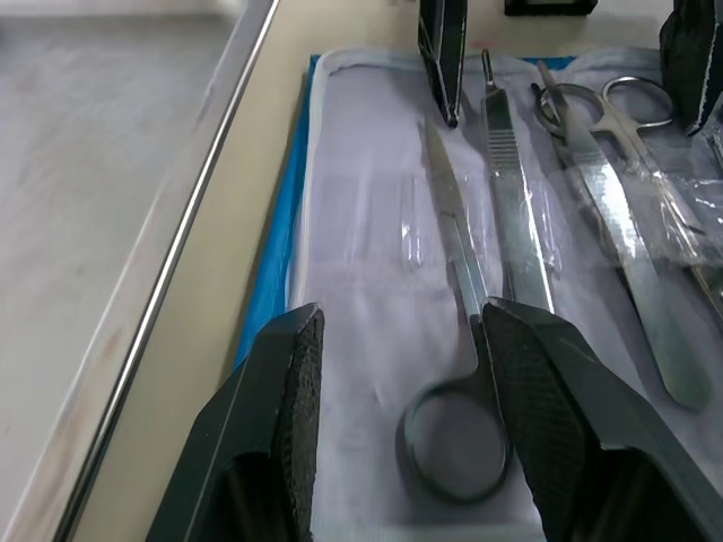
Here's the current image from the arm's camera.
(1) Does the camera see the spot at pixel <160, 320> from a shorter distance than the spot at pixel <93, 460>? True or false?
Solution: false
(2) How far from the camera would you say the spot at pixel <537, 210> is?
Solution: Looks like 12.2cm.
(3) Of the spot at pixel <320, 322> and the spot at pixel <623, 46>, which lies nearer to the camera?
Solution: Pretty sure it's the spot at pixel <320, 322>.
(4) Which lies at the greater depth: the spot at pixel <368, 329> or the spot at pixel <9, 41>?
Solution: The spot at pixel <9, 41> is deeper.
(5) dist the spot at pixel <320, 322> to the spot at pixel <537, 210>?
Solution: Roughly 6.8cm in a straight line.
